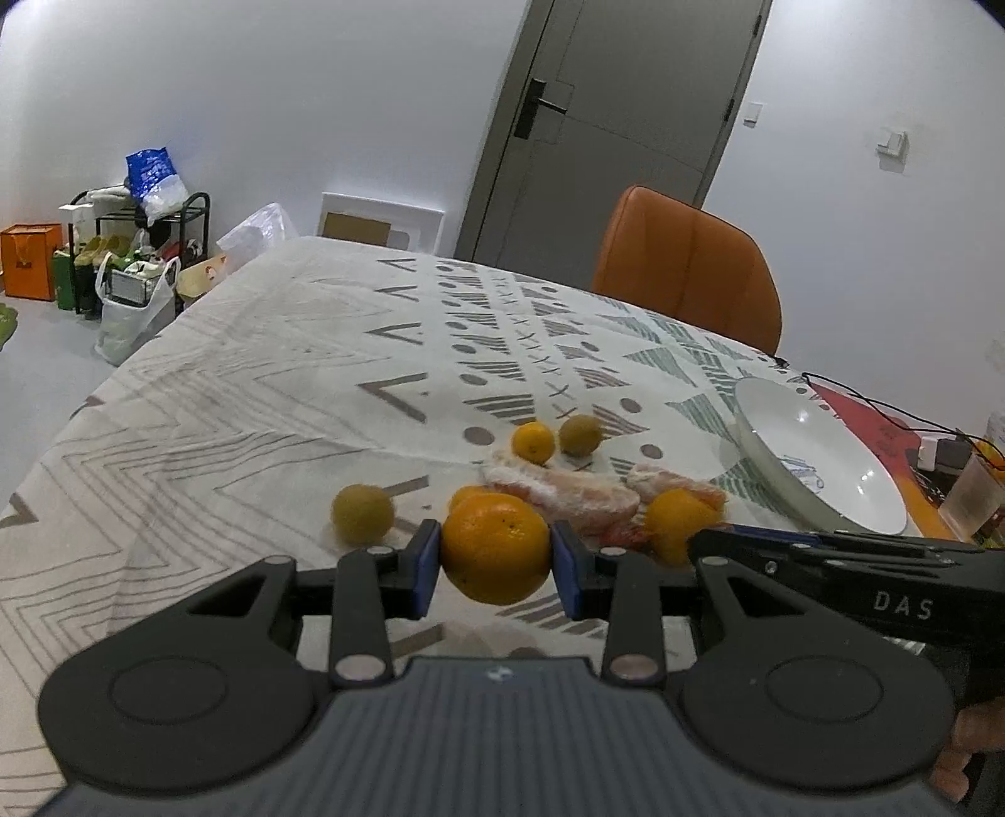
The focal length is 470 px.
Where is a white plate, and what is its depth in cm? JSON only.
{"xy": [821, 469], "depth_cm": 36.2}
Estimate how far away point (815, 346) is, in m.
1.053
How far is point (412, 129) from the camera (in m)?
1.371
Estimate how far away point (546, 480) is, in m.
0.231
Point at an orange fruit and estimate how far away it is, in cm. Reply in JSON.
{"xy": [494, 545], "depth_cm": 12.9}
